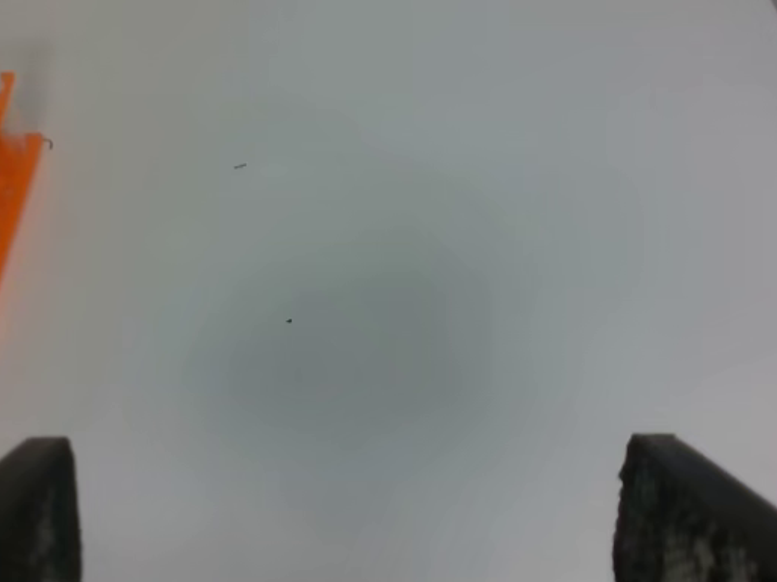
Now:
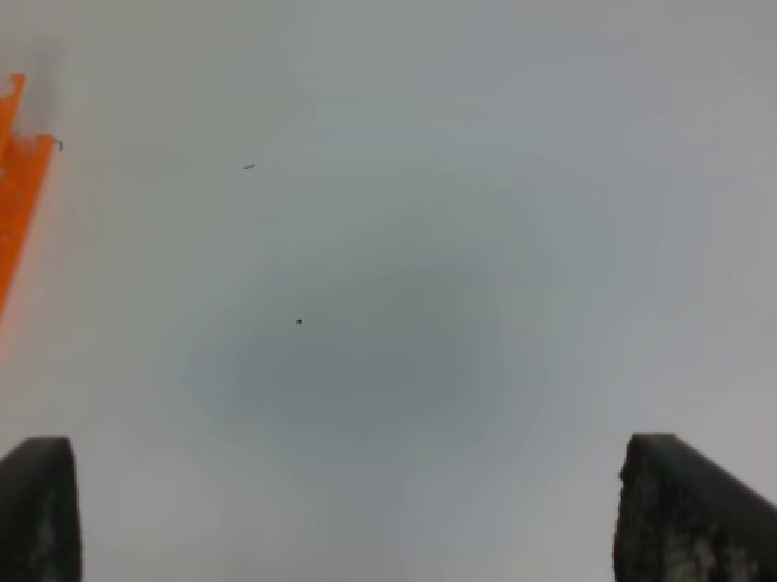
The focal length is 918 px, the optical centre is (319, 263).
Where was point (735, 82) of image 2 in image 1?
[724, 83]
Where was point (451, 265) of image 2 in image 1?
[441, 265]
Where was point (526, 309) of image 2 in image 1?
[516, 309]
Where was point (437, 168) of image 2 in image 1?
[427, 168]
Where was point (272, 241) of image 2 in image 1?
[262, 240]
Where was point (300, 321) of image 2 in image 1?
[289, 320]
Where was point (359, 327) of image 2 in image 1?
[348, 326]
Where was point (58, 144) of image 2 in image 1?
[47, 143]
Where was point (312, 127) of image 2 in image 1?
[302, 127]
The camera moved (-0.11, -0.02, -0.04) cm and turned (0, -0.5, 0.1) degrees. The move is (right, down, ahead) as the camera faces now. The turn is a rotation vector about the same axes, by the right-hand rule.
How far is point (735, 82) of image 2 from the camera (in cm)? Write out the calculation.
Match in image 1: (724, 83)
Lens distortion: small
With the camera's turn undone = (724, 83) rotated by (0, 0.5, -0.1) degrees = (733, 82)
Shift in x = 733 − 735 = -2 px, too small to triangulate
Estimated depth ≈ 55.8 cm
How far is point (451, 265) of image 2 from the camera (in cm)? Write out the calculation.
Match in image 1: (441, 265)
Lens distortion: small
With the camera's turn undone = (441, 265) rotated by (0, 0.5, -0.1) degrees = (449, 265)
Shift in x = 449 − 451 = -2 px, too small to triangulate
Estimated depth ≈ 48.1 cm
